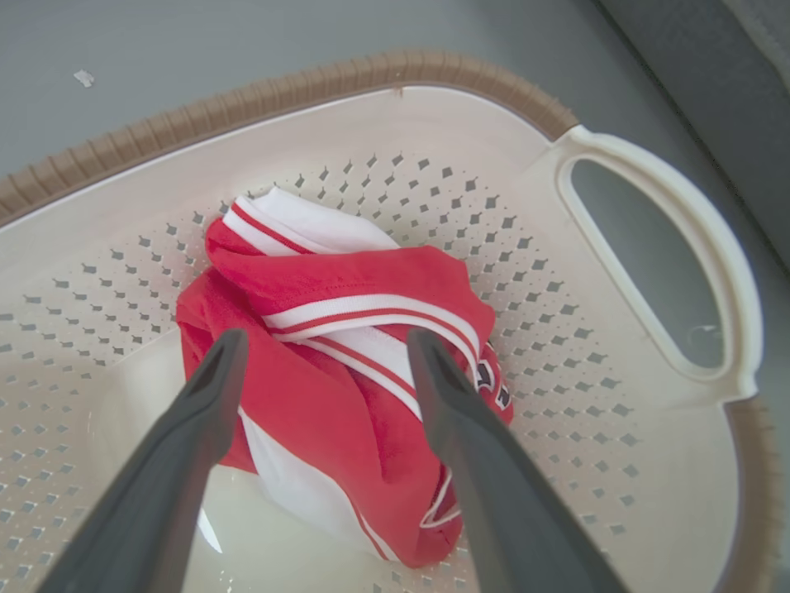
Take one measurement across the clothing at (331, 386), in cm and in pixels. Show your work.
True size ~ 13.1 cm
Endpoints: (279, 504), (395, 244)
Size in the image = sqrt((395 - 279)**2 + (504 - 244)**2) = 285 px
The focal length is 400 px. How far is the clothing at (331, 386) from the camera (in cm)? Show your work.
Distance = focal length * true size / size in the image = 400 * 13.1 / 285 = 18.4 cm
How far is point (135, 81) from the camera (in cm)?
28.6
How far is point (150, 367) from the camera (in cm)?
23.3
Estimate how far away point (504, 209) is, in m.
0.185
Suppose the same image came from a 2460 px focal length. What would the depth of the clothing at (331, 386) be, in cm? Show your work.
Distance = focal length * true size / size in the image = 2460 * 13.1 / 285 = 113.1 cm
